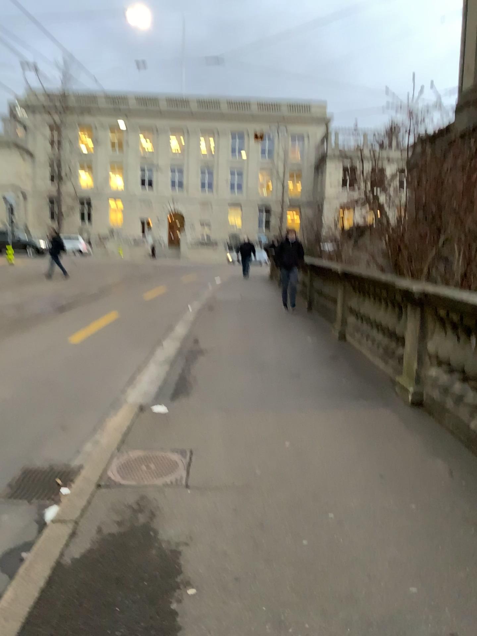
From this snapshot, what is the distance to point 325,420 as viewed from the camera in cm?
440

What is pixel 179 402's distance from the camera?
4828 mm

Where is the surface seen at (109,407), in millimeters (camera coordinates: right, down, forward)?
(-1214, 913, 4977)

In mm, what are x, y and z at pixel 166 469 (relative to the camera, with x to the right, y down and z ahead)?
(-458, 1022, 3389)

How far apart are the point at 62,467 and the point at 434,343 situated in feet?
10.5

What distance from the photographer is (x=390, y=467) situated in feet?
11.4

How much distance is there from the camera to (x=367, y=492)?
10.3 feet

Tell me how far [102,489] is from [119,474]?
199mm

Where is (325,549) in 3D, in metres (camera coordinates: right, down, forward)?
(0.43, 1.15, 2.55)

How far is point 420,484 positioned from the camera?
3.23 m

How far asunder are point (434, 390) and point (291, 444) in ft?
4.94

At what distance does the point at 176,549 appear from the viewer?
99.6 inches

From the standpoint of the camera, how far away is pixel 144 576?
2.32 m

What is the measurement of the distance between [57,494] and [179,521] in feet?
3.04

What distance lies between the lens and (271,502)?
3.00 m

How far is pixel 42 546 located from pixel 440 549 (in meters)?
1.92

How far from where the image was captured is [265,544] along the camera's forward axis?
2578 millimetres
